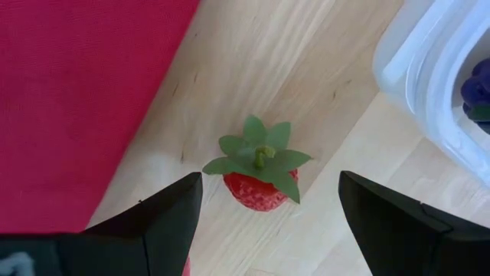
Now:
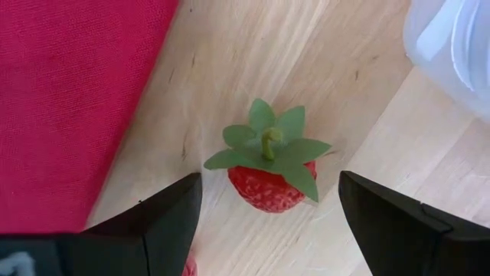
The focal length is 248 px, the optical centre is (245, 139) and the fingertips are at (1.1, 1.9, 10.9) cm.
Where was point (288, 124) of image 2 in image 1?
[276, 138]
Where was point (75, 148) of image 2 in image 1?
[84, 152]
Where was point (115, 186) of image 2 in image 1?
[118, 187]
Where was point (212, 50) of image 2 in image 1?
[212, 70]
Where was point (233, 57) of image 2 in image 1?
[230, 77]
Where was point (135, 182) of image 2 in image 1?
[137, 184]
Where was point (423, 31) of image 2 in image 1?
[387, 64]
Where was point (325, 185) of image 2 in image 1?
[304, 186]
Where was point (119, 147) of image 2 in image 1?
[124, 152]
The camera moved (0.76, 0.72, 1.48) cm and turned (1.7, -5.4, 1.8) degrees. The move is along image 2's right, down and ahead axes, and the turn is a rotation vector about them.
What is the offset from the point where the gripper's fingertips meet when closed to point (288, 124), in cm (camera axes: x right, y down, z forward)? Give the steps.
In image 1: (276, 138)
Lens distortion: small
Without the rotation = (276, 138) rotated by (-1.7, 5.4, -1.8) degrees = (300, 144)
Disparity in y = 144 - 124 = 20 px
Pixels from centre = 144 - 139 = 5 px
Depth = (focal length × move down - pixels from centre × move ahead) / disparity = (248 × 0.72 - 5 × 1.48) / 20 = (178.56 - 7.4) / 20 = 171.16 / 20 = 8.6 cm
Right of the camera = (x - centre x) × depth / focal length = (288 - 245) × 8.6 / 248 = 1.5 cm
Down from the camera = (y - centre y) × depth / focal length = (124 - 139) × 8.6 / 248 = -0.5 cm
Offset = (right, down, depth) - fingertips = (1.5, -0.5, 8.6) - (1.1, 1.9, 10.9) = (0.4, -2.4, -2.3) cm
Would the fingertips close on that exact spot? no
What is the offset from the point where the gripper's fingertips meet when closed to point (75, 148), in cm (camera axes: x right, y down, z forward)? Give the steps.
In image 1: (84, 152)
Lens distortion: small
Without the rotation = (84, 152) rotated by (-1.7, 5.4, -1.8) degrees = (116, 163)
Disparity in x = 116 - 75 = 41 px
Pixels from centre = 116 - 245 = -129 px
Depth = (focal length × move right - pixels from centre × move ahead) / disparity = (248 × 0.76 - (-129) × 1.48) / 41 = (188.48 - (-190.92)) / 41 = 379.4 / 41 = 9.3 cm
Right of the camera = (x - centre x) × depth / focal length = (75 - 245) × 9.3 / 248 = -6.4 cm
Down from the camera = (y - centre y) × depth / focal length = (148 - 139) × 9.3 / 248 = 0.3 cm
Offset = (right, down, depth) - fingertips = (-6.4, 0.3, 9.3) - (1.1, 1.9, 10.9) = (-7.5, -1.6, -1.6) cm
Would the fingertips close on that exact spot? no
